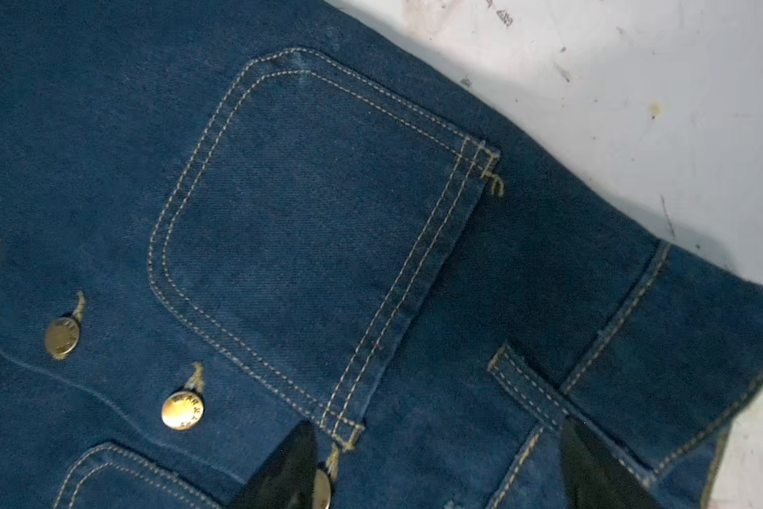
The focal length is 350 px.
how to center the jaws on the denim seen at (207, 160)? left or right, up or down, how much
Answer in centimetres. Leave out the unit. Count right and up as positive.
(-10.3, 4.5)
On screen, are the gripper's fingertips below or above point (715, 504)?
above
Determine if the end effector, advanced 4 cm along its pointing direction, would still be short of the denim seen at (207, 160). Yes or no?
yes
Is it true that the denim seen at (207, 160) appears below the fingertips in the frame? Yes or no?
no
